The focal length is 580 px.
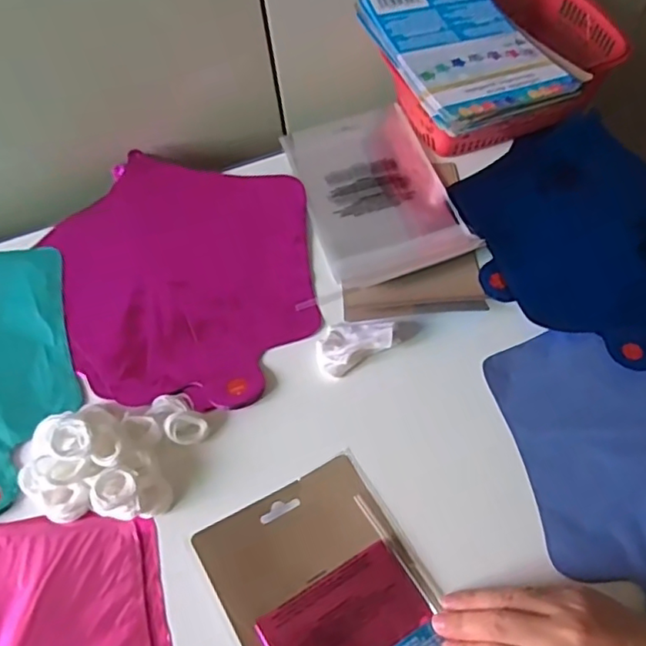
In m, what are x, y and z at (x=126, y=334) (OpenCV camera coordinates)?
(-0.152, 0.010, 0.479)

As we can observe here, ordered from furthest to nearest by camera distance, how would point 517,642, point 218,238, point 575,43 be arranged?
point 575,43, point 218,238, point 517,642

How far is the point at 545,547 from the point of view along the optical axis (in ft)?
1.205

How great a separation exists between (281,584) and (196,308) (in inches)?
9.03

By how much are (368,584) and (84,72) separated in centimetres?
64.1

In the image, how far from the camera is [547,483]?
38.9 cm

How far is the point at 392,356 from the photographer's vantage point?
44.9 centimetres

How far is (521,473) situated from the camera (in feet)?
1.294

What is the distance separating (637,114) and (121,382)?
123.1 cm

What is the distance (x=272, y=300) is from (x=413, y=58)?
0.234m

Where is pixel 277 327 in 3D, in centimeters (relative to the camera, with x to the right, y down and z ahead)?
(-3.4, 0.4, 47.3)

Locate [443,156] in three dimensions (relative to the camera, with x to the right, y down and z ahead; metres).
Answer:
(0.118, -0.160, 0.558)

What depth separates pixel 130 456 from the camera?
406mm

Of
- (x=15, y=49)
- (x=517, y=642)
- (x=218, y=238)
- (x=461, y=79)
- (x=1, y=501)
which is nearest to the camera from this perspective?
(x=517, y=642)

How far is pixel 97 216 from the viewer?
55.2cm

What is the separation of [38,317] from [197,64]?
401 millimetres

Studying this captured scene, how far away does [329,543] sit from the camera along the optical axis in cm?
37.4

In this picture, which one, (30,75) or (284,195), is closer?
(284,195)

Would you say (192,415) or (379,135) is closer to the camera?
(192,415)

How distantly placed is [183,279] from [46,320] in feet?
0.359

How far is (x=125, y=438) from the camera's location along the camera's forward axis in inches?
16.15

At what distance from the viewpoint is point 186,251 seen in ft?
1.701
